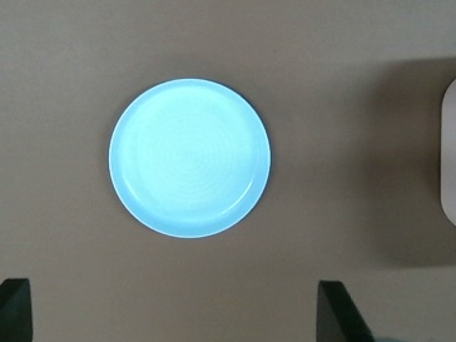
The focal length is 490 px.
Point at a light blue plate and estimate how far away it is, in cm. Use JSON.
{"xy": [191, 144], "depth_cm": 57.0}
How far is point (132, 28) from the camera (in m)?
0.560
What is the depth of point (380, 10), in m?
0.567
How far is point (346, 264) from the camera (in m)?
0.599
